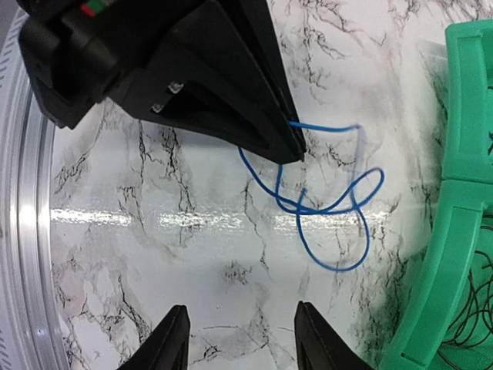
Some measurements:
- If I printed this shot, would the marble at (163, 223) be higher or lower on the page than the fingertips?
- Higher
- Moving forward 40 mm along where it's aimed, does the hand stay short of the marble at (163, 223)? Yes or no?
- Yes
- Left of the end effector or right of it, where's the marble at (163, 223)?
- Left
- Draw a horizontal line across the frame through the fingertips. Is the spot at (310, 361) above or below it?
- Below
